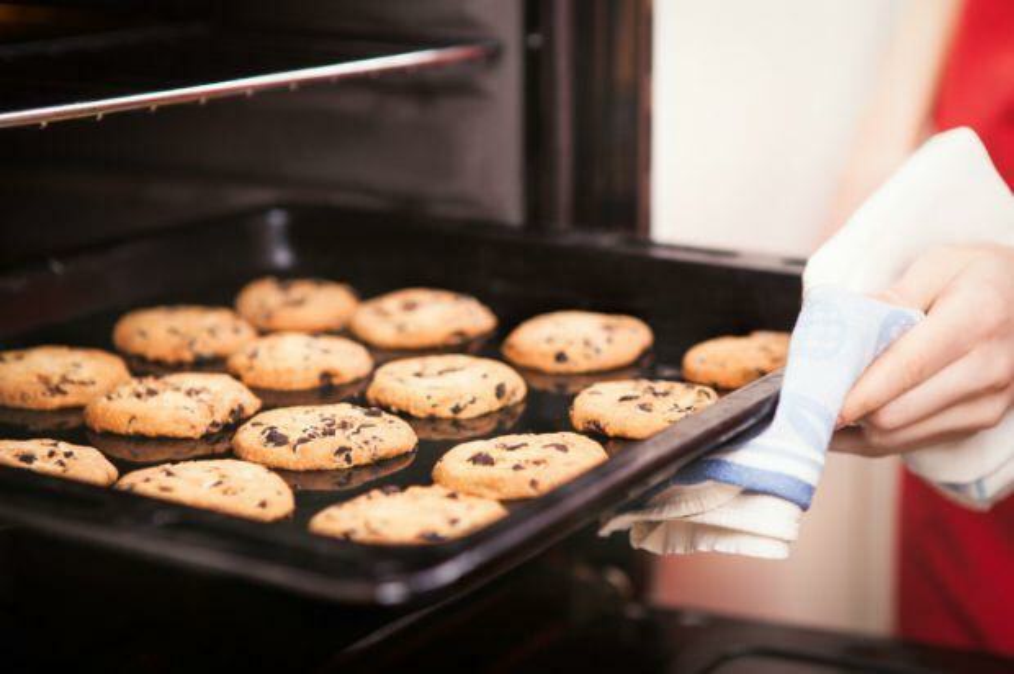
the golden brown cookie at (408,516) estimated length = 7.8cm.
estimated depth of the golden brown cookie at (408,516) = 78.6cm.
